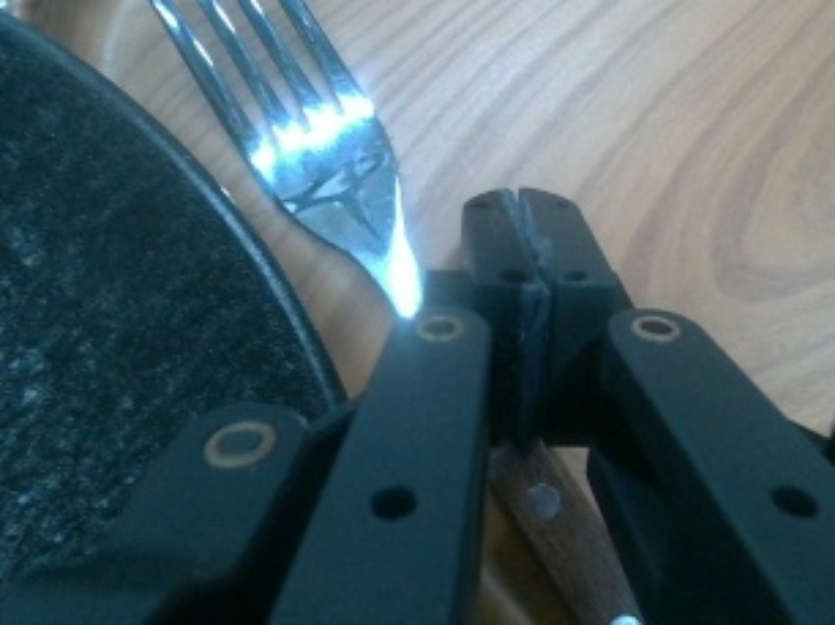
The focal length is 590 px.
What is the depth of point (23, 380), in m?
0.089
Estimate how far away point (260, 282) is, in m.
0.084
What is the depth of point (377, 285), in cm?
10.7
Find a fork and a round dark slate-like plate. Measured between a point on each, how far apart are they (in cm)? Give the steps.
Fork: at (315, 151), depth ≈ 10.4 cm
Round dark slate-like plate: at (99, 312), depth ≈ 8.7 cm
Difference in the image plane ≈ 3.9 cm
Depth difference = 10.4 - 8.7 = 1.7 cm
Distance = sqrt(difference in the image plane^2 + depth difference^2) = sqrt(3.9^2 + 1.7^2) = 4.3 cm
